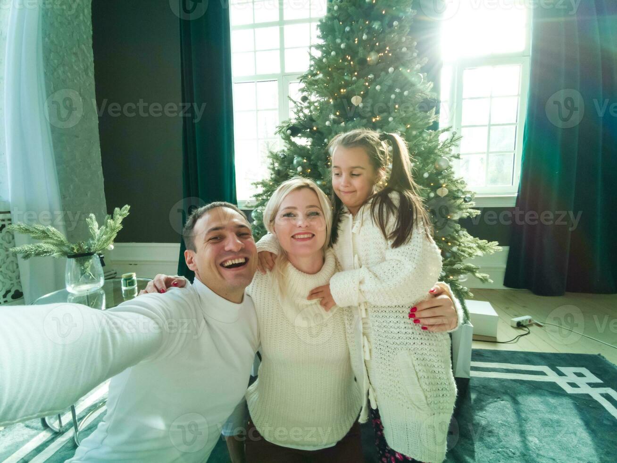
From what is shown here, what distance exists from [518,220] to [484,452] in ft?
8.12

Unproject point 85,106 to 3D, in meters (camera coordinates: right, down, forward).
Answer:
(-2.27, -1.28, 3.16)

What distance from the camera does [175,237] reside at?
368cm

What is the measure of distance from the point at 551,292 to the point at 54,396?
3.80 m

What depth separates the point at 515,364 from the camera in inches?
78.8

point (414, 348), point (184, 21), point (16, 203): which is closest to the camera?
point (414, 348)

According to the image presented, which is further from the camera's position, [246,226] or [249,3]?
[249,3]

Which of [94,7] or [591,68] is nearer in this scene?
[591,68]

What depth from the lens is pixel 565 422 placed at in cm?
152

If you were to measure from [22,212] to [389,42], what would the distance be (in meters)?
3.15

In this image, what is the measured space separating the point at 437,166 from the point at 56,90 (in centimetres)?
338

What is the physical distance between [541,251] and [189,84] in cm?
400

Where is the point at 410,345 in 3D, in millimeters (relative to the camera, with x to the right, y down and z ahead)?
(340, 377, 1029)

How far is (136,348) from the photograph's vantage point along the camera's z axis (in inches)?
24.6

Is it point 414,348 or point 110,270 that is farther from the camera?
point 110,270

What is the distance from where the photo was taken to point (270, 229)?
4.29 ft

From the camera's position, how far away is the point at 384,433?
1.07 metres

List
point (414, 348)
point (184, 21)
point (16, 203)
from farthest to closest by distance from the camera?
1. point (184, 21)
2. point (16, 203)
3. point (414, 348)

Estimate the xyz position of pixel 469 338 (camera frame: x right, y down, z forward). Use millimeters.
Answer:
(956, 632, 1837)

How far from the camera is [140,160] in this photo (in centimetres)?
365

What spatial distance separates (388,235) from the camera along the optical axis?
1.13m

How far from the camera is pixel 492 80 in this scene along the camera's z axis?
332 cm

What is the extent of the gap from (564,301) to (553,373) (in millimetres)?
1426
